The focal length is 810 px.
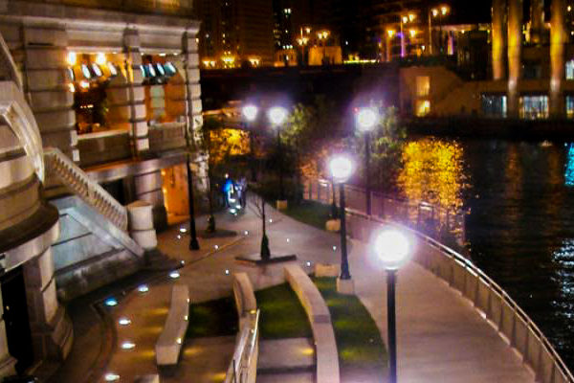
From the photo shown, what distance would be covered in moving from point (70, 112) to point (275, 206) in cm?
1402

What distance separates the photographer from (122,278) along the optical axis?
26188 millimetres

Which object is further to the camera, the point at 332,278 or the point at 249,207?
the point at 249,207

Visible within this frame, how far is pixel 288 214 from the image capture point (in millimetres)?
38062

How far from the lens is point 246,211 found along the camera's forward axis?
39562 mm

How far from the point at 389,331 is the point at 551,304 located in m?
17.4

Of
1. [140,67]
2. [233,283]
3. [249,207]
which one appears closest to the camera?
[233,283]

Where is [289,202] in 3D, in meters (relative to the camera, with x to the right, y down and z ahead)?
(0.12, 0.56, 41.00)

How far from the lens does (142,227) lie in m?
27.4

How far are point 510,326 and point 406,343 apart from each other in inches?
97.0

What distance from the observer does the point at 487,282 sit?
72.5ft

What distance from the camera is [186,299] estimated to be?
70.9ft

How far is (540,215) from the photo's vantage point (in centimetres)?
4462

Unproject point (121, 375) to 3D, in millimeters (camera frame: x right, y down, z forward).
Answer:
(-3649, 4049, 17766)

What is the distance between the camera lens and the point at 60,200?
23.9 meters

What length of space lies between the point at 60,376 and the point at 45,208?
4.09m

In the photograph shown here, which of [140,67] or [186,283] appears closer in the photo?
[186,283]

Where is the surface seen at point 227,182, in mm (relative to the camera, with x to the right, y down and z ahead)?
(-2994, -455, 40469)

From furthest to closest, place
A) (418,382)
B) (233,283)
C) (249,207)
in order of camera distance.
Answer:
(249,207), (233,283), (418,382)

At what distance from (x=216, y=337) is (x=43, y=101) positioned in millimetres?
12087

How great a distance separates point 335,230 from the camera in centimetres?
3338

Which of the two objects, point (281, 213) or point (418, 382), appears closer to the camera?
point (418, 382)

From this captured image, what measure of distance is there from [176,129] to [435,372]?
76.7ft
